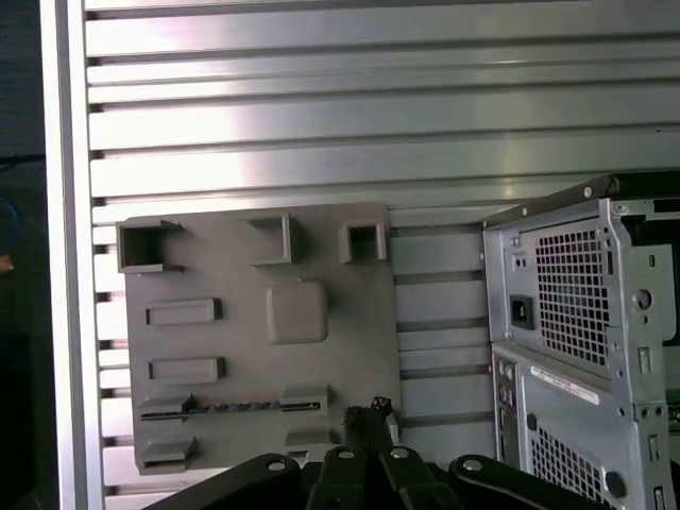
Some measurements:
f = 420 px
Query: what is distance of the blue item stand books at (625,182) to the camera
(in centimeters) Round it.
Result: I can't tell, because I don't see any blue item stand books.
